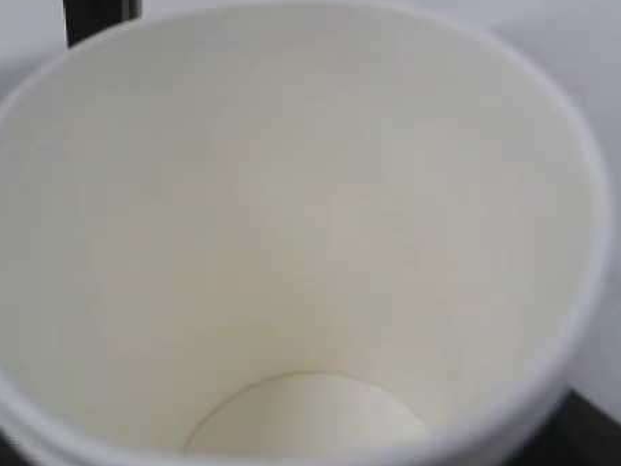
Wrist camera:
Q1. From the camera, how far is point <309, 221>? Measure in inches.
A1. 5.2in.

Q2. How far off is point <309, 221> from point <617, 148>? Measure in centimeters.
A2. 19.8cm.

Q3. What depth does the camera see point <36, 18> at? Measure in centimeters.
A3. 46.0cm.

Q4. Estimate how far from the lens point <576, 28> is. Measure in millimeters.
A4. 366mm.

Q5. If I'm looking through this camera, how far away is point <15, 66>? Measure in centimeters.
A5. 40.6cm.

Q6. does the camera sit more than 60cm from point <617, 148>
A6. No.

